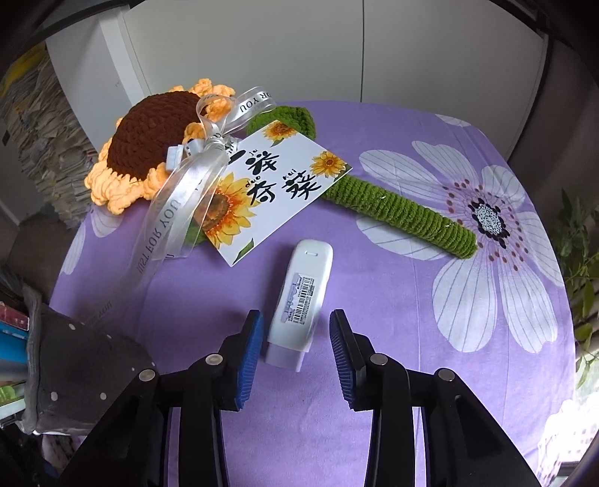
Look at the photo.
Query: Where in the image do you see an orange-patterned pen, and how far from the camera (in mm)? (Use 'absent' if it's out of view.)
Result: absent
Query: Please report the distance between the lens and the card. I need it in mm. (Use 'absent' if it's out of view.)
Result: Around 154mm
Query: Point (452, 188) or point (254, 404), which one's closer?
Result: Point (254, 404)
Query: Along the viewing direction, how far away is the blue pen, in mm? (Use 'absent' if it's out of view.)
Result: absent
